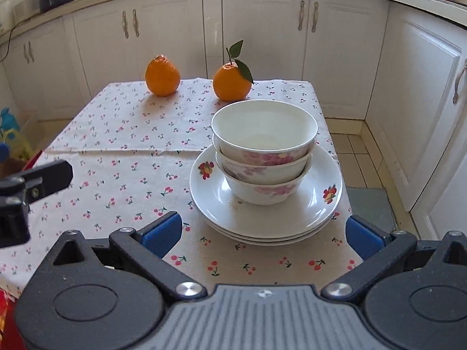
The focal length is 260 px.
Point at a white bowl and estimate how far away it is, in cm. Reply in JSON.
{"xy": [259, 133], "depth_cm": 30.1}
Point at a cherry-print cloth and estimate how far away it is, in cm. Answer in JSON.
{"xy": [132, 148], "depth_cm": 39.9}
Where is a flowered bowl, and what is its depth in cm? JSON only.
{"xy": [253, 174], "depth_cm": 24.3}
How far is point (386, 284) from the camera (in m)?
0.053
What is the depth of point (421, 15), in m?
0.681
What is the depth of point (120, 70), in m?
1.142
